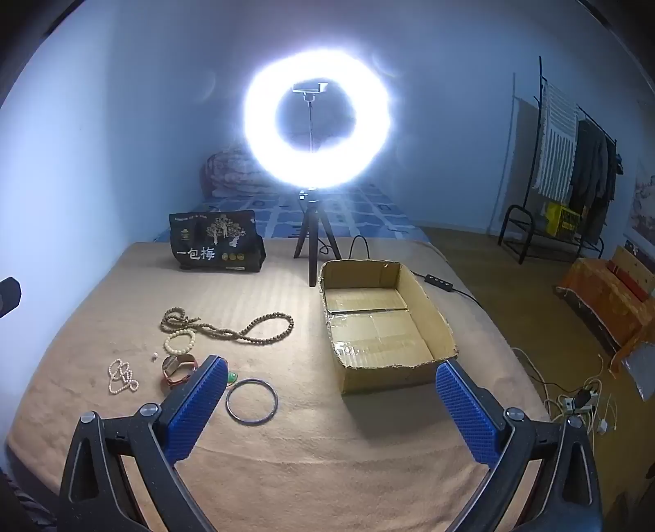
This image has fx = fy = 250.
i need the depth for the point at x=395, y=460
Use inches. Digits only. 9.3
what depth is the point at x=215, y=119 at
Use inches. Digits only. 44.9
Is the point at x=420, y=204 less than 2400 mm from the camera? yep
